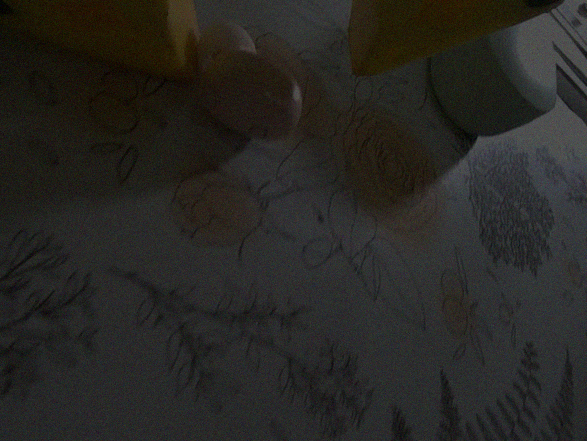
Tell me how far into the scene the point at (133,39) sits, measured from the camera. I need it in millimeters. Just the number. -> 71
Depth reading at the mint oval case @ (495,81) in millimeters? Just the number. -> 129
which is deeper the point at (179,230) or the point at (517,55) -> point at (517,55)
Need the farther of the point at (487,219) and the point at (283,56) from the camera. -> point at (487,219)
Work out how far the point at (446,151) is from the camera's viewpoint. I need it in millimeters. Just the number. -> 141
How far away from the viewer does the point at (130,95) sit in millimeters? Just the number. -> 81
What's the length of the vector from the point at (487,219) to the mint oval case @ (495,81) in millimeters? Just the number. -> 43
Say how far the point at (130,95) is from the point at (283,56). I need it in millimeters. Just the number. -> 44
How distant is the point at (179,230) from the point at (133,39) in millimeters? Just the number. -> 34
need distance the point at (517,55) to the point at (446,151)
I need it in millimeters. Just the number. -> 34
